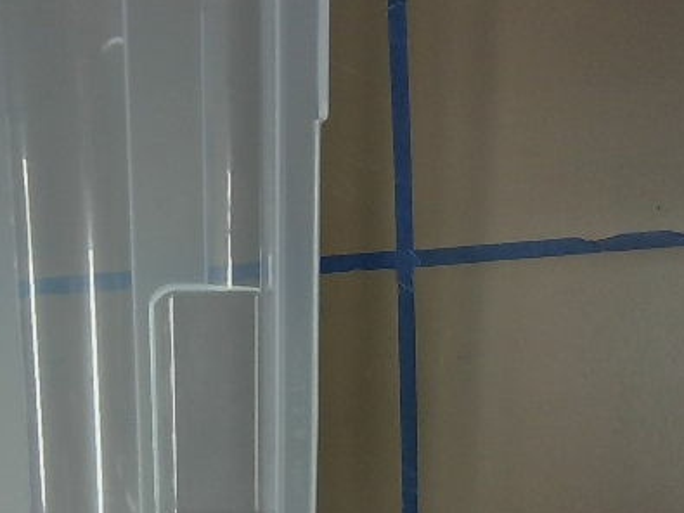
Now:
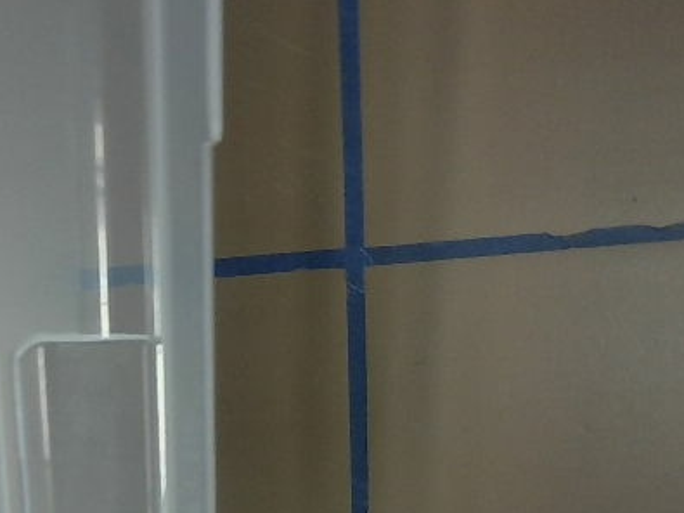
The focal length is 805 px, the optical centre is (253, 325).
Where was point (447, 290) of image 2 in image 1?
[489, 290]
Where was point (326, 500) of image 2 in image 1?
[378, 486]
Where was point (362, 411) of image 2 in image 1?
[412, 402]
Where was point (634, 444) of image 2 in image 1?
[665, 436]
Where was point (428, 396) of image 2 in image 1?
[472, 388]
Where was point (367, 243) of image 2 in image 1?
[416, 246]
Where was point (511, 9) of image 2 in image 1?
[543, 37]
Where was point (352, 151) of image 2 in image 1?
[402, 163]
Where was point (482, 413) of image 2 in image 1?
[522, 405]
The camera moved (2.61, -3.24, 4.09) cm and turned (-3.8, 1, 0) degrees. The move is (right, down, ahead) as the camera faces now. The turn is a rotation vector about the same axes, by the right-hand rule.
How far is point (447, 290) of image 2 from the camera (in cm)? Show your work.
Match in image 1: (489, 290)
Lens distortion: small
Corrected for the turn = (489, 290) rotated by (3.8, -1, 0) degrees = (475, 237)
Parallax in y = 237 − 290 = -53 px
Pixels from centre = 237 − 325 = -88 px
Depth = (focal length × move down − pixels from centre × move ahead) ÷ parallax = (805 × (-3.24) − (-88) × 4.09) ÷ (-53) = (-2608.2 − (-359.92)) ÷ (-53) = -2248.28 ÷ (-53) = 42.4 cm
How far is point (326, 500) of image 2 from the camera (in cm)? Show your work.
Match in image 1: (378, 486)
Lens distortion: small
Corrected for the turn = (378, 486) rotated by (3.8, -1, 0) degrees = (362, 431)
Parallax in y = 431 − 500 = -69 px
Pixels from centre = 431 − 325 = 106 px
Depth = (focal length × move down − pixels from centre × move ahead) ÷ parallax = (805 × (-3.24) − 106 × 4.09) ÷ (-69) = (-2608.2 − 433.54) ÷ (-69) = -3041.74 ÷ (-69) = 44.1 cm
